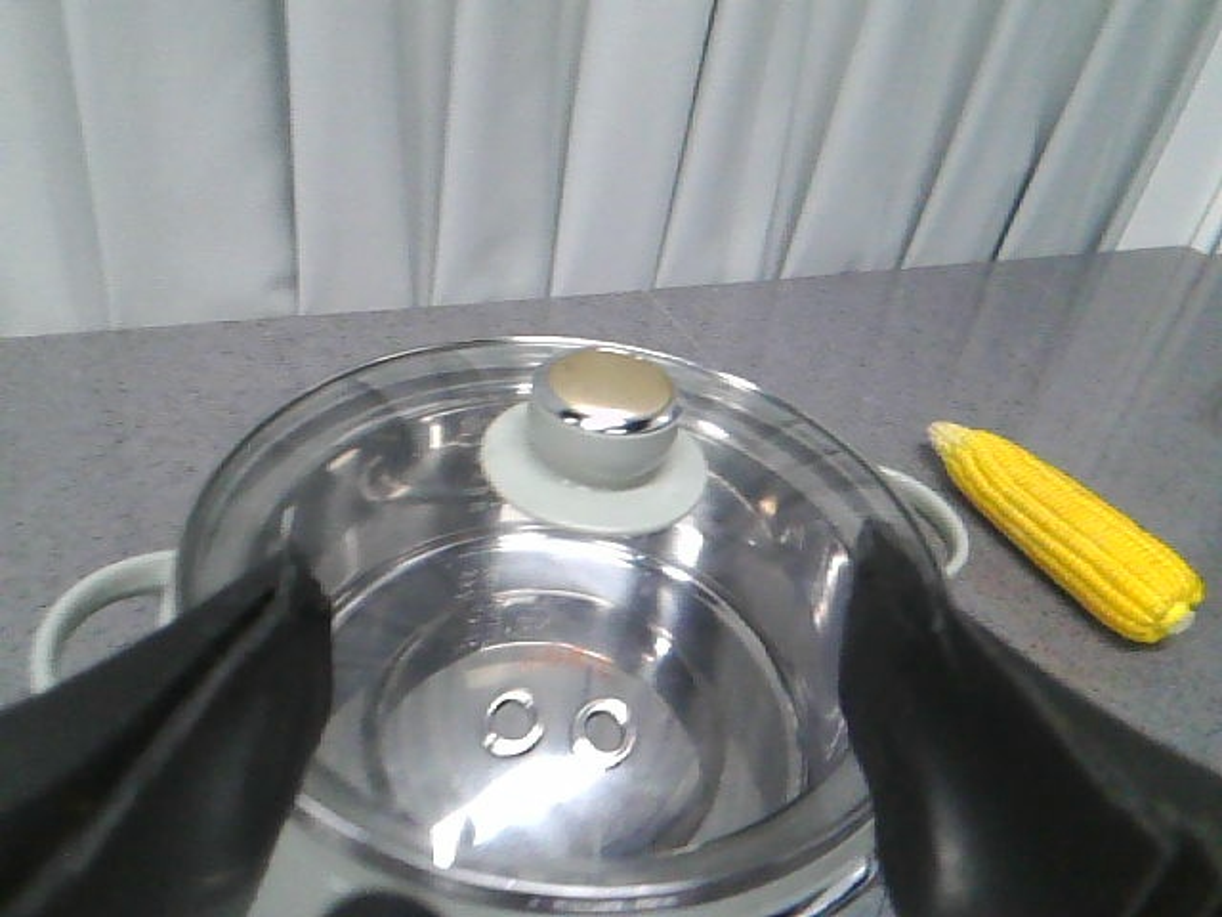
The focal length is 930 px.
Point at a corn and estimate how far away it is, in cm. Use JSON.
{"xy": [1127, 574], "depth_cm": 48.2}
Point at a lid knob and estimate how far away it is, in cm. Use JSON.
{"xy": [604, 405], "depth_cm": 26.3}
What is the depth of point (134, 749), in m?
0.074
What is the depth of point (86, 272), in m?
0.589
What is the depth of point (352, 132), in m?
0.597
